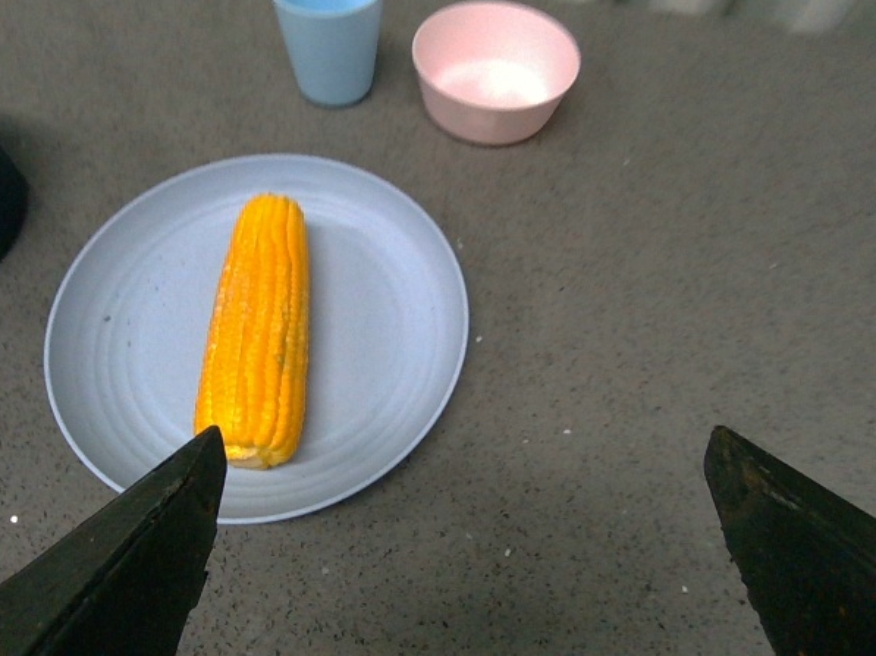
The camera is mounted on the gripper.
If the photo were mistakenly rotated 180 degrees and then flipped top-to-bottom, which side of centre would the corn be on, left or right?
right
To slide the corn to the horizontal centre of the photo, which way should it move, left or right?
right
